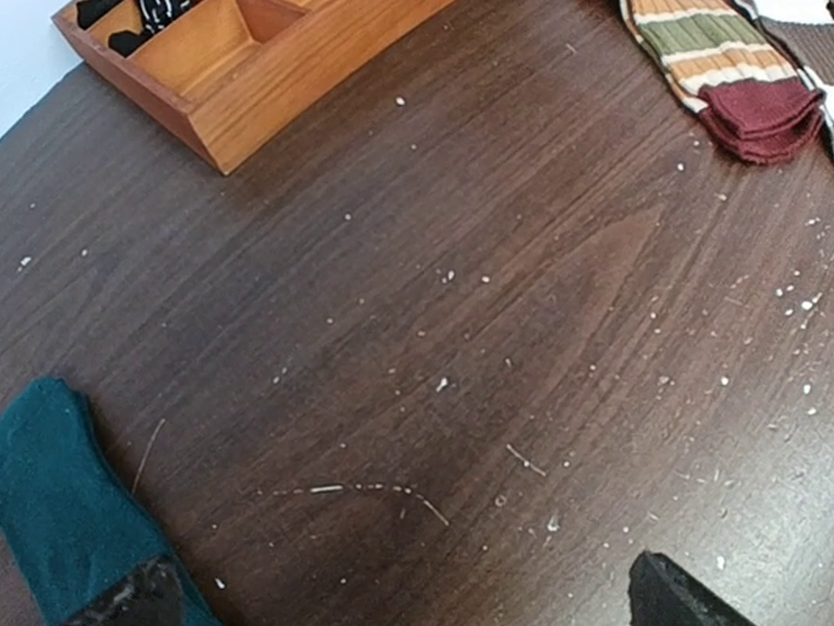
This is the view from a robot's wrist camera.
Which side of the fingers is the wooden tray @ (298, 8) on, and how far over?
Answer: Left 6.0 cm.
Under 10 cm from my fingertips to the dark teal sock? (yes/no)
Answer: No.
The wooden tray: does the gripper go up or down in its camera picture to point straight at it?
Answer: Up.
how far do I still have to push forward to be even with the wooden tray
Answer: 23.2 cm.
